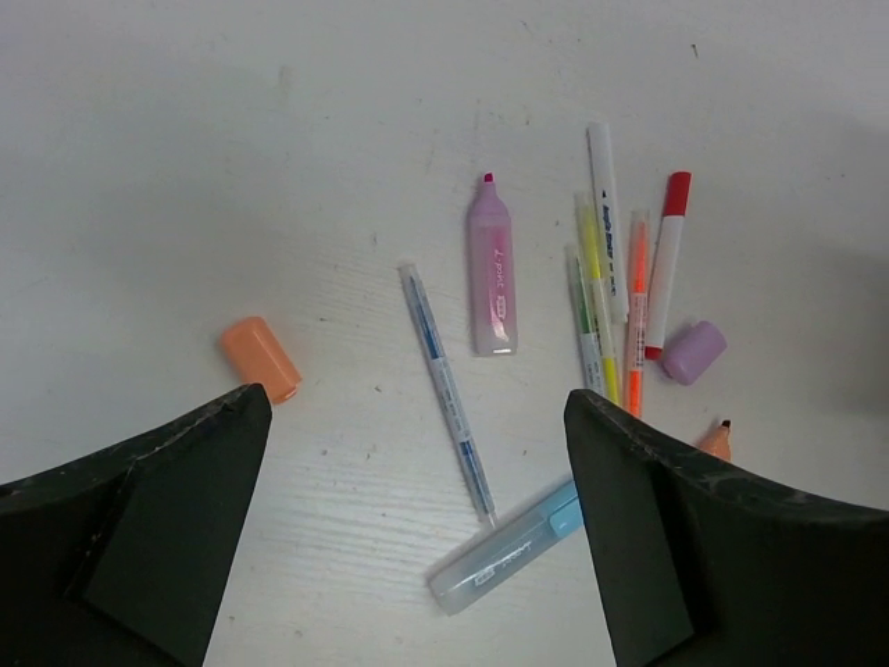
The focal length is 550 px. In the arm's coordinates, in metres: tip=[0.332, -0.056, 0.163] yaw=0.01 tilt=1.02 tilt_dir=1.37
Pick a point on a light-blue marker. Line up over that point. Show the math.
Light-blue marker: pixel (418, 305)
Where the gripper would land: (336, 395)
Gap right in the picture ≈ 0.043 m
Gap up in the picture ≈ 0.050 m
Picture right, in the arm's axes = (cos(yaw), sin(yaw)) = (cos(0.01), sin(0.01)) = (1.000, 0.010)
Picture up, in the arm's axes = (-sin(yaw), cos(yaw)) = (-0.010, 1.000)
Move = gap right × picture right + gap up × picture up = 0.043 × (1.000, 0.010) + 0.050 × (-0.010, 1.000) = (0.042, 0.050) m
Goal = tip + move = (0.332, -0.056) + (0.042, 0.050) = (0.374, -0.006) m
Distance to move = √(0.042² + 0.050²) = 0.065 m
Lined up to begin with (within 0.02 m)? 0.065 ≥ 0.02, so no
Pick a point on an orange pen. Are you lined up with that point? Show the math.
Orange pen: pixel (634, 364)
Where the gripper would land: (336, 395)
Gap right in the picture ≈ 0.180 m
Gap up in the picture ≈ 0.019 m
Picture right, in the arm's axes = (cos(yaw), sin(yaw)) = (cos(0.01), sin(0.01)) = (1.000, 0.010)
Picture up, in the arm's axes = (-sin(yaw), cos(yaw)) = (-0.010, 1.000)
Move = gap right × picture right + gap up × picture up = 0.180 × (1.000, 0.010) + 0.019 × (-0.010, 1.000) = (0.180, 0.021) m
Goal = tip + move = (0.332, -0.056) + (0.180, 0.021) = (0.512, -0.035) m
Distance to move = √(0.180² + 0.021²) = 0.181 m
Lined up (within 0.02 m)? 0.181 ≥ 0.02, so no
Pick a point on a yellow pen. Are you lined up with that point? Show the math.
Yellow pen: pixel (585, 207)
Where the gripper would land: (336, 395)
Gap right in the picture ≈ 0.148 m
Gap up in the picture ≈ 0.115 m
Picture right, in the arm's axes = (cos(yaw), sin(yaw)) = (cos(0.01), sin(0.01)) = (1.000, 0.010)
Picture up, in the arm's axes = (-sin(yaw), cos(yaw)) = (-0.010, 1.000)
Move = gap right × picture right + gap up × picture up = 0.148 × (1.000, 0.010) + 0.115 × (-0.010, 1.000) = (0.147, 0.116) m
Goal = tip + move = (0.332, -0.056) + (0.147, 0.116) = (0.479, 0.060) m
Distance to move = √(0.147² + 0.116²) = 0.187 m
Lined up (within 0.02 m)? 0.187 ≥ 0.02, so no
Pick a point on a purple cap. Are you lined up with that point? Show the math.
Purple cap: pixel (689, 355)
Where the gripper would land: (336, 395)
Gap right in the picture ≈ 0.214 m
Gap up in the picture ≈ 0.026 m
Picture right, in the arm's axes = (cos(yaw), sin(yaw)) = (cos(0.01), sin(0.01)) = (1.000, 0.010)
Picture up, in the arm's axes = (-sin(yaw), cos(yaw)) = (-0.010, 1.000)
Move = gap right × picture right + gap up × picture up = 0.214 × (1.000, 0.010) + 0.026 × (-0.010, 1.000) = (0.214, 0.028) m
Goal = tip + move = (0.332, -0.056) + (0.214, 0.028) = (0.546, -0.028) m
Distance to move = √(0.214² + 0.028²) = 0.216 m
Lined up (within 0.02 m)? 0.216 ≥ 0.02, so no
